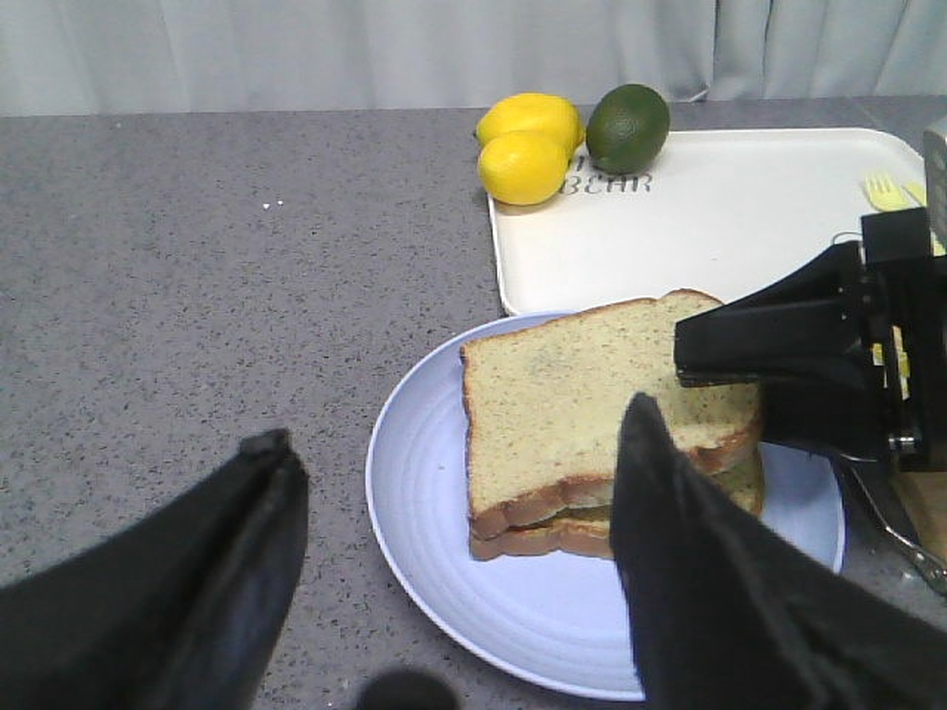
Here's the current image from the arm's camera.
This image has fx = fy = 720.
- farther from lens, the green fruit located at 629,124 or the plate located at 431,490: the green fruit
